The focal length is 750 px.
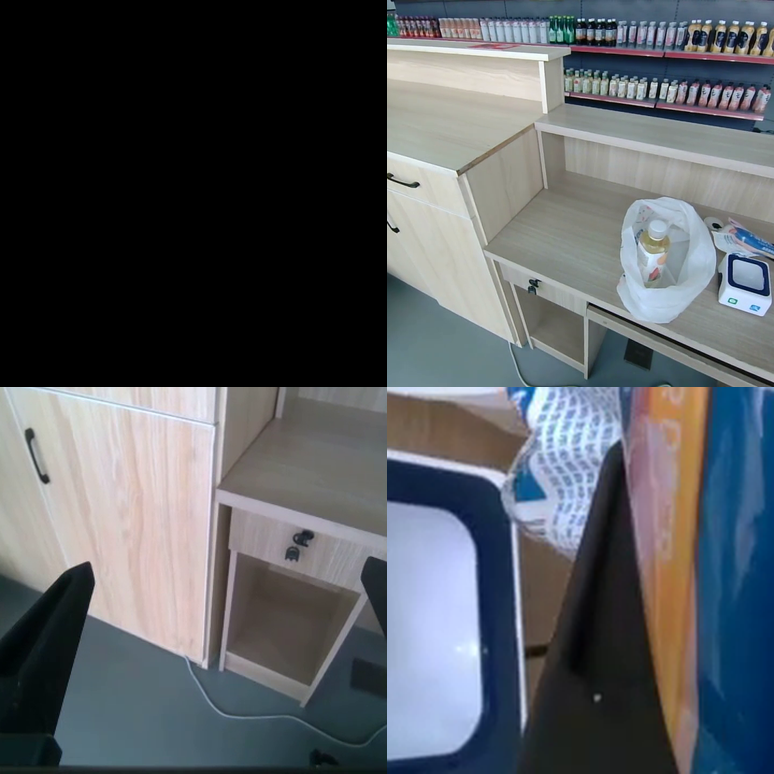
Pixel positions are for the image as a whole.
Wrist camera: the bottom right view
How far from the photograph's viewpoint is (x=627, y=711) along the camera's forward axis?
7.4cm

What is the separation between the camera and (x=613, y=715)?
0.07 metres

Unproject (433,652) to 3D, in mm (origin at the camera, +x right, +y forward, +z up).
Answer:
(-36, 188, -17)

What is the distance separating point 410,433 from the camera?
0.888 feet

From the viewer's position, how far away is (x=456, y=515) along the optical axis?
198 mm

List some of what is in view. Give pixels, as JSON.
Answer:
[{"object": "blue packet", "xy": [752, 433]}]

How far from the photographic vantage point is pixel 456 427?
0.947 ft

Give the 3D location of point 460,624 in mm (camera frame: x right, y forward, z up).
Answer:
(-31, 195, -11)

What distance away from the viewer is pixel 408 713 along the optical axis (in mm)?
181

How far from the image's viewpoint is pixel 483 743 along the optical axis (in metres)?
0.19

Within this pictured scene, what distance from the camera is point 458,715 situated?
0.19m

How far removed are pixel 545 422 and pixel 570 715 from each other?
0.259ft
